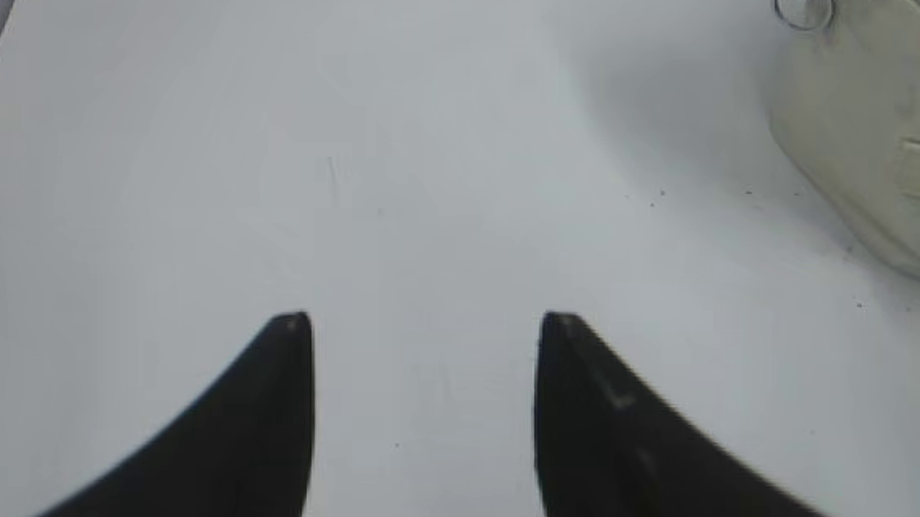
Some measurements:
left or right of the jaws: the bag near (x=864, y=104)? right
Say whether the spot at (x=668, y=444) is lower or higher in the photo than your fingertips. lower
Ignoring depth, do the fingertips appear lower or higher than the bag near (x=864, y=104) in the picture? lower
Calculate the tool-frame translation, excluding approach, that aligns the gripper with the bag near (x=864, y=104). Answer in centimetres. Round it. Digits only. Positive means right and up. [21, -4]
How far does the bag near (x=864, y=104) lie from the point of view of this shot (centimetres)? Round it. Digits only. 37
